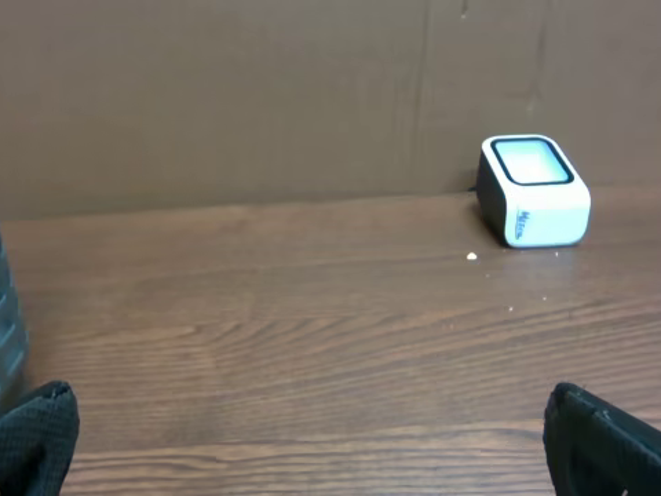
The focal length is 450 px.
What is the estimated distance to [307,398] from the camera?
0.318 m

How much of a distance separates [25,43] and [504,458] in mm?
637

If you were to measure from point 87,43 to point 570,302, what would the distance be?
58.8 centimetres

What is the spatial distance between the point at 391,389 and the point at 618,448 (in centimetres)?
26.3

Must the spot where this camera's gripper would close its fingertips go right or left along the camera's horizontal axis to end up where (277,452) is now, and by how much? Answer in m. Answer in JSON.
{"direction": "left", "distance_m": 0.028}

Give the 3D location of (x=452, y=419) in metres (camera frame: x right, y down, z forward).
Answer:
(0.081, 0.115, 0.302)

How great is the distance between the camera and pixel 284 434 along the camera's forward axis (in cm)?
29.2

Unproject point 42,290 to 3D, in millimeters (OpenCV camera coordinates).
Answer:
(-298, 43, 443)

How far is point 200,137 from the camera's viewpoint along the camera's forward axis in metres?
0.573

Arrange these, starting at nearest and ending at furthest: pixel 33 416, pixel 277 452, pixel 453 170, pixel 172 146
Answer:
pixel 33 416, pixel 277 452, pixel 172 146, pixel 453 170

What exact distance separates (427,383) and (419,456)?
6.1 cm

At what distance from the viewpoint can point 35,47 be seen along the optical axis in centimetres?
50.8

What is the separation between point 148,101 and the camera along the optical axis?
21.51 inches

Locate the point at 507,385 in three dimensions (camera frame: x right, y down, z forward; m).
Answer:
(0.127, 0.099, 0.327)

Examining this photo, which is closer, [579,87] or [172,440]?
[172,440]

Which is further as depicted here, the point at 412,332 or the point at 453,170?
the point at 453,170

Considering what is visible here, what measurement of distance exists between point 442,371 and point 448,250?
18.5 cm

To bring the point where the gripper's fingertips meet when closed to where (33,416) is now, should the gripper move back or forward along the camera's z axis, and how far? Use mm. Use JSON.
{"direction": "back", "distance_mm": 18}

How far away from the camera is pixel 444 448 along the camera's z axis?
28.2 cm

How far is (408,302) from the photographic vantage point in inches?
16.30

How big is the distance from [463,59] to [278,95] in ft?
0.752

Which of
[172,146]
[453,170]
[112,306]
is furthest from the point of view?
[453,170]

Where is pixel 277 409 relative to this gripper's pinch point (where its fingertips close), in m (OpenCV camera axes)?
(-0.031, 0.079, 0.215)

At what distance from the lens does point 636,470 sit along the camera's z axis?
2.64 inches

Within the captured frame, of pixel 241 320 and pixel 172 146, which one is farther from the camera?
pixel 172 146

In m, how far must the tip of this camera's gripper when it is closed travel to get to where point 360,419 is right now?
0.224

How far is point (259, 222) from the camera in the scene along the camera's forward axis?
22.22 inches
